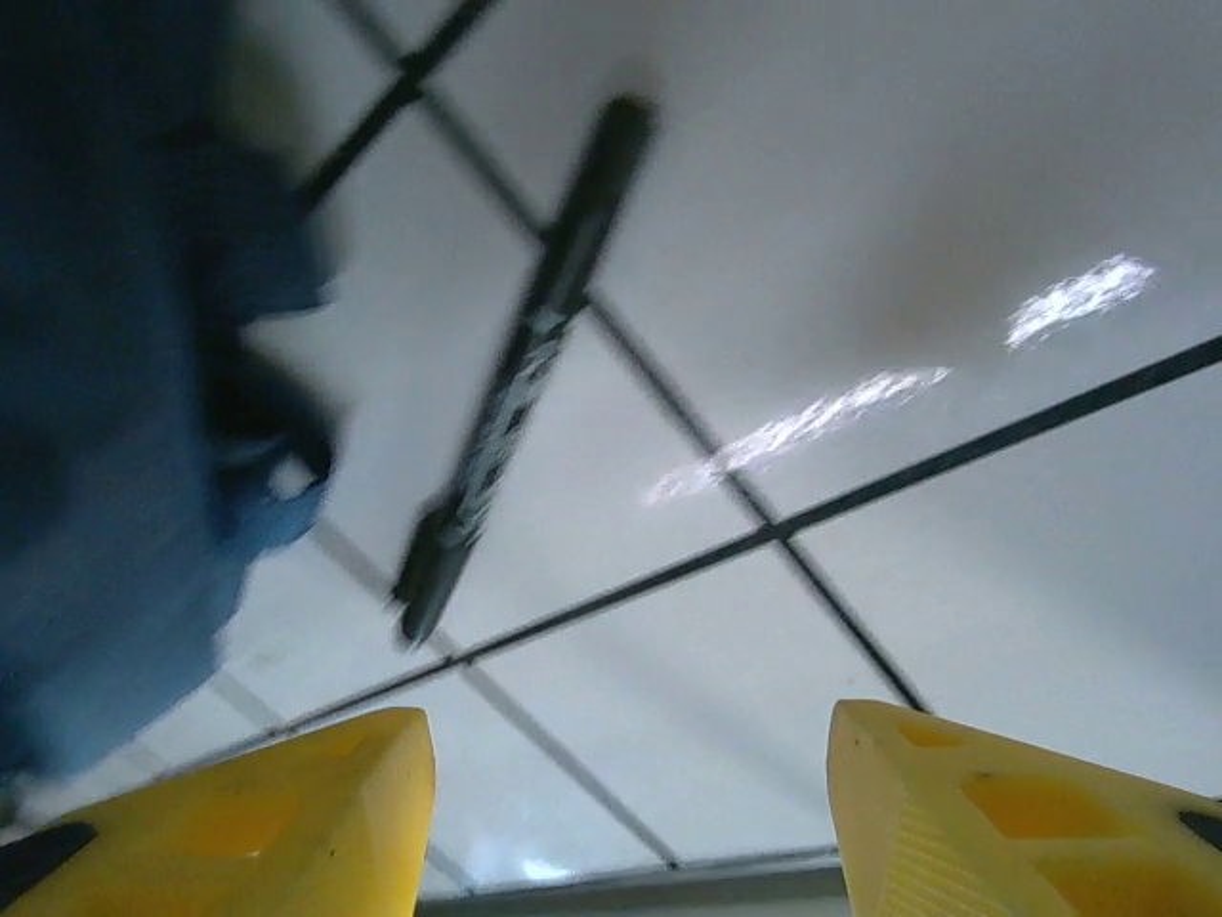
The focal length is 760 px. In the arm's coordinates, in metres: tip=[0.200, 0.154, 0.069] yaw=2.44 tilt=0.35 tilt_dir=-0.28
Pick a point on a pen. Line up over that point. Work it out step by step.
Pen: at (512, 394)
Spot straight below the gripper: (725, 473)
Error right in the image ≈ -0.039 m
Error up in the image ≈ 0.015 m
Image right, in the arm's axes = (cos(yaw), sin(yaw)) = (cos(2.44), sin(2.44)) = (-0.764, 0.645)
Image up, in the arm's axes = (-sin(yaw), cos(yaw)) = (-0.645, -0.764)
Move = error right × image right + error up × image up = -0.039 × (-0.764, 0.645) + 0.015 × (-0.645, -0.764) = (0.020, -0.037) m
Target = tip + move = (0.200, 0.154) + (0.020, -0.037) = (0.220, 0.117) m
Distance to move = √(0.020² + (-0.037)²) = 0.042 m
Lined up before the move (within 0.02 m)? 0.042 ≥ 0.02, so no
